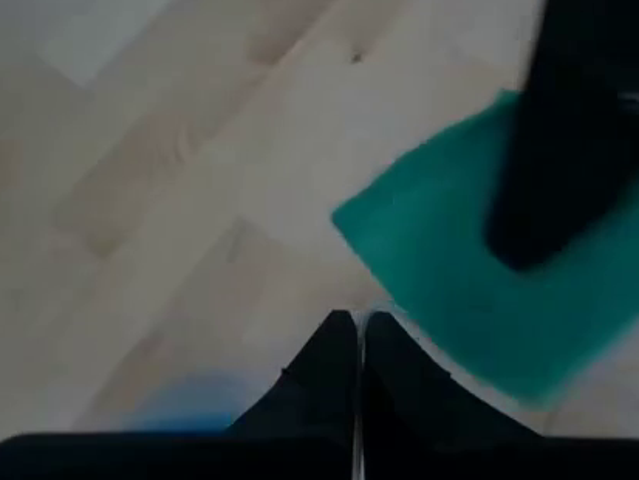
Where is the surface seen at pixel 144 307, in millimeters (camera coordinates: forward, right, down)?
(262, -93, 36)

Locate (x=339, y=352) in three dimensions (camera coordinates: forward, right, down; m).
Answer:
(0.082, 0.003, 0.018)

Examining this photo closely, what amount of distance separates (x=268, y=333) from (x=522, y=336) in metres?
0.18

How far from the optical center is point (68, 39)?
1.024 ft

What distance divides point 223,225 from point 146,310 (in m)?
0.06

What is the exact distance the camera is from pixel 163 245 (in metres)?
0.27

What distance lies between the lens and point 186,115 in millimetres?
303

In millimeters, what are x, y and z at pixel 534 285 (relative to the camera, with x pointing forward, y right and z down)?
(103, 43, 9)

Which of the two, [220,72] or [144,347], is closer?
[144,347]

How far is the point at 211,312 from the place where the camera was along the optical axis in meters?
0.27

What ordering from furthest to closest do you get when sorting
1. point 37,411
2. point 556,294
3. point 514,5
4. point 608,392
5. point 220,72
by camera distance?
point 514,5 > point 220,72 > point 608,392 > point 37,411 > point 556,294

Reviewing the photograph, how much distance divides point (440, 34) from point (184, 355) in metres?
0.27

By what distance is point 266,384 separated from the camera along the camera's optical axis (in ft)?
0.84

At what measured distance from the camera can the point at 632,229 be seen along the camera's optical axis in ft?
0.32

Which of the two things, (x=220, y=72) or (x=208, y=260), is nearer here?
(x=208, y=260)

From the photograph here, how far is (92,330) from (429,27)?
0.943 ft

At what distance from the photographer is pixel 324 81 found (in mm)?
323

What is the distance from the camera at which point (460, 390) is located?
68 mm

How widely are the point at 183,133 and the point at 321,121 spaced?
0.276 feet

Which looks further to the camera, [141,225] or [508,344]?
[141,225]

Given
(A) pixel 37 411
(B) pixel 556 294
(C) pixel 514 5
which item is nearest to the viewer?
(B) pixel 556 294

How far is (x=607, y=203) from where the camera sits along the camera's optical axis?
0.295 feet

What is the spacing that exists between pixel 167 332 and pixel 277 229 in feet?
0.27
